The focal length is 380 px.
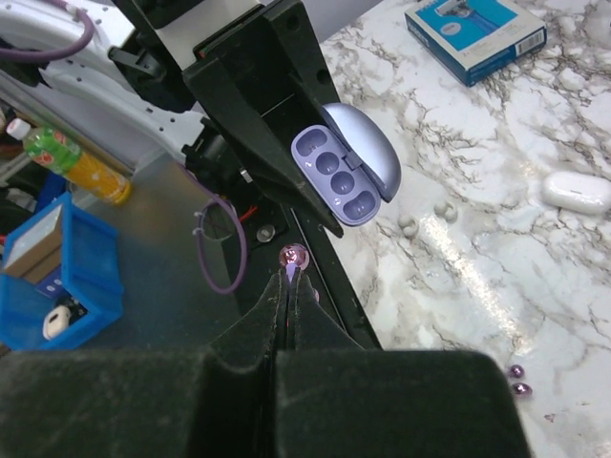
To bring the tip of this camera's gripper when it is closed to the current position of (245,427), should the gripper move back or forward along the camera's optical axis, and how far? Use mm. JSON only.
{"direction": "back", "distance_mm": 91}

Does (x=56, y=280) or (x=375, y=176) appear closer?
(x=375, y=176)

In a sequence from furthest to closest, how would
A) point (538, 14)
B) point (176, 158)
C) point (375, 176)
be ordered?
point (538, 14) > point (176, 158) > point (375, 176)

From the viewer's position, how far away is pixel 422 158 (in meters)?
0.508

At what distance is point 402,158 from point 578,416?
34.5 centimetres

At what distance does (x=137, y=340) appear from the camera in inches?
22.78

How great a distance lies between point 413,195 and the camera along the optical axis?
0.488 meters

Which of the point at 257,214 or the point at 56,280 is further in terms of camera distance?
the point at 56,280

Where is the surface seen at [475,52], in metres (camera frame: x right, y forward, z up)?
(0.230, 0.508, 0.244)

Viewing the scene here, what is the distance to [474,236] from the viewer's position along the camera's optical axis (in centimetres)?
43.0

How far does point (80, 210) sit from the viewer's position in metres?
0.657

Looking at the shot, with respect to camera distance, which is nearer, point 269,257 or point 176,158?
point 176,158

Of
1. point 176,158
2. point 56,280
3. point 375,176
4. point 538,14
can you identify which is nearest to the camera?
point 375,176

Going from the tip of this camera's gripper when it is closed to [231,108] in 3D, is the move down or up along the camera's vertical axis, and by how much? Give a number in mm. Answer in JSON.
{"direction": "up", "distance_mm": 87}

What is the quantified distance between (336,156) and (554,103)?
0.401 meters

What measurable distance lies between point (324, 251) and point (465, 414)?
480 millimetres

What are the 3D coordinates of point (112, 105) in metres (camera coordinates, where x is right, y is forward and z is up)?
(-0.244, 0.462, 0.156)

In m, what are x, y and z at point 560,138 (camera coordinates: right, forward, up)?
(0.298, 0.437, 0.109)

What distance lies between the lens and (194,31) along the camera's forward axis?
0.204 meters

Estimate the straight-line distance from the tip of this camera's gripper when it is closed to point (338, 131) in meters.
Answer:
0.090

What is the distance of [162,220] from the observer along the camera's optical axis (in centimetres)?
68.3

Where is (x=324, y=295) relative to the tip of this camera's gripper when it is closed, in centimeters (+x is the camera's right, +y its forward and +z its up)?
(2.7, 33.4, -6.3)

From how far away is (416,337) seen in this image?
1.340 ft

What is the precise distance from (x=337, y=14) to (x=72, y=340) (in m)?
0.740

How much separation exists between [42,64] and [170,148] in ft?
0.543

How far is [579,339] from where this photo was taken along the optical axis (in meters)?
0.345

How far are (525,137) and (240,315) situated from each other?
0.433m
